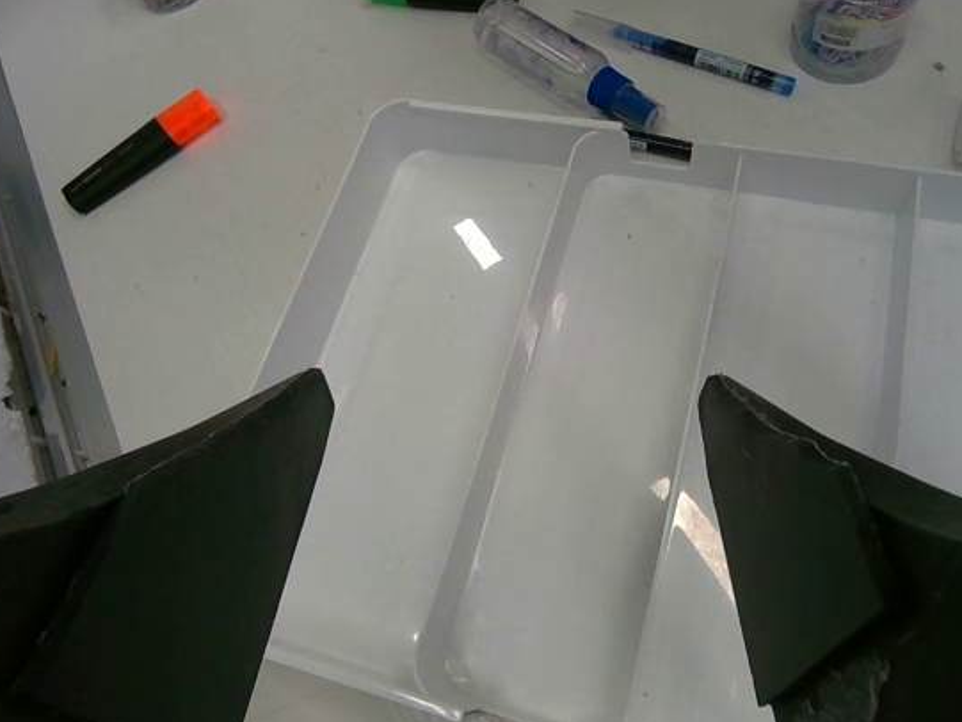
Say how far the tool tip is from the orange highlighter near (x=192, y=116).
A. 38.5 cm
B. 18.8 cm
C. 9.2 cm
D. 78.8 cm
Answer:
A. 38.5 cm
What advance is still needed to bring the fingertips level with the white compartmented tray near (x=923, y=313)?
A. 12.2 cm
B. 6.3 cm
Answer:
A. 12.2 cm
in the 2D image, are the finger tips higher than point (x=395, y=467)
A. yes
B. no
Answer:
A. yes
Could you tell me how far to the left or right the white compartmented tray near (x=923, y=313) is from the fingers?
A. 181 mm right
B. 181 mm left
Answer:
A. 181 mm right
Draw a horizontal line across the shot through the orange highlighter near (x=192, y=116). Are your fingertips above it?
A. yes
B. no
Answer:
B. no
